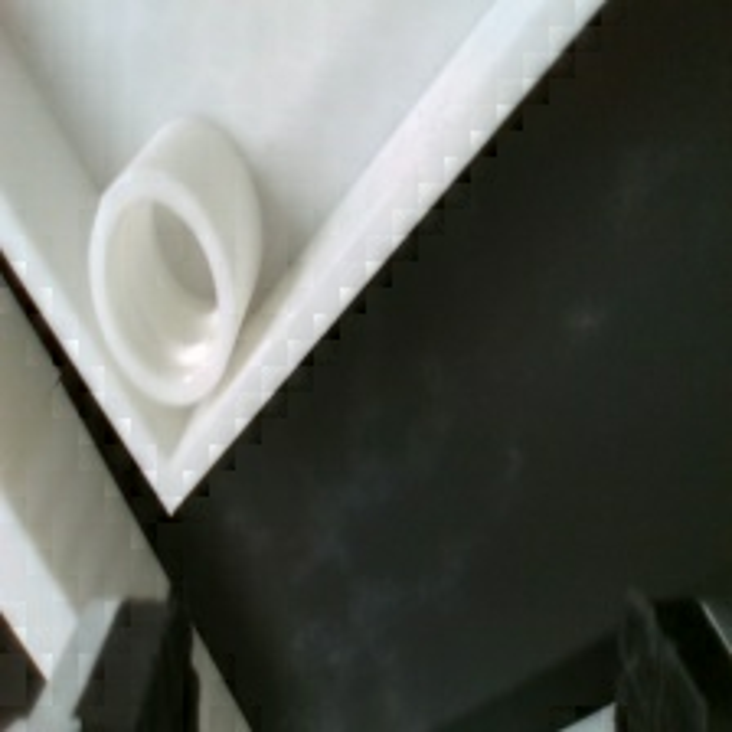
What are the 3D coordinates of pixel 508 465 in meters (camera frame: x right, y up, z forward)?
(0.041, -0.018, 0.153)

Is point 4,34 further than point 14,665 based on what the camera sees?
No

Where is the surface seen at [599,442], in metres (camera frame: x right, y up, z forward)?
(0.066, -0.013, 0.149)

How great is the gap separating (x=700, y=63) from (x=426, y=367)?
7.7 cm

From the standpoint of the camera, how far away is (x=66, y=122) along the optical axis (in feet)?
0.419

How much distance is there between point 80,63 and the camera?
124 millimetres

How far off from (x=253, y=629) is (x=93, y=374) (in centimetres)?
8.3

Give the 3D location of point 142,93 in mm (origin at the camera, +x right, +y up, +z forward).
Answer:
(-55, 36, 124)

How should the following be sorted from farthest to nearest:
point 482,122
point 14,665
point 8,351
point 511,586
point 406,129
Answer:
point 14,665, point 511,586, point 8,351, point 406,129, point 482,122

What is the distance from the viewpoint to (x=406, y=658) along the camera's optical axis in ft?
0.589

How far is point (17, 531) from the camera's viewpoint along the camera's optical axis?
0.439 ft

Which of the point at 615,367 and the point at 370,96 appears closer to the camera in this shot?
the point at 370,96

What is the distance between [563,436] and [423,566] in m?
0.050

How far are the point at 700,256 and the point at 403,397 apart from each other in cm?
7.9

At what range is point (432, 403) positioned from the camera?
149 millimetres

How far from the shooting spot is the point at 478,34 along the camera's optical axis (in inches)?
4.33

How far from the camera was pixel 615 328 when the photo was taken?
0.454ft

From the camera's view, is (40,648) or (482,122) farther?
(40,648)

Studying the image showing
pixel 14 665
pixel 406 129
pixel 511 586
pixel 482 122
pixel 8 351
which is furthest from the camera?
pixel 14 665

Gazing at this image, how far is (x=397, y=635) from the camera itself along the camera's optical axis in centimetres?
17.7

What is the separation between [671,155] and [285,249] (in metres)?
0.095

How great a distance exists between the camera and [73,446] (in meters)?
0.153
